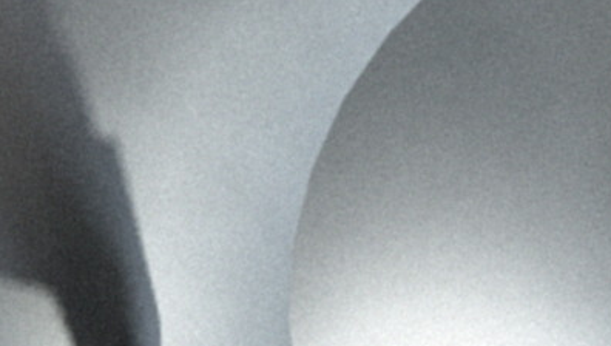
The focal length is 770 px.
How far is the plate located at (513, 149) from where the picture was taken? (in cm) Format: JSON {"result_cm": 10.1}
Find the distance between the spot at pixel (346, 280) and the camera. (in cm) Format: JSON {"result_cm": 10.9}
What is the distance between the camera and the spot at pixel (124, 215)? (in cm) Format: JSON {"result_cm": 10.4}
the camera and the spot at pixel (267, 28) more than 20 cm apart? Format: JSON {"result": false}
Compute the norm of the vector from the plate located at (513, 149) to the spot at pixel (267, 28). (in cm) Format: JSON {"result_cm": 3.6}
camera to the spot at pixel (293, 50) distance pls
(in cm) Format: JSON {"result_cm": 9.9}
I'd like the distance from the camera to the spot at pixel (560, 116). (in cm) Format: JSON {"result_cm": 9.9}
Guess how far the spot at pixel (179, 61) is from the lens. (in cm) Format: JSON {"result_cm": 9.8}
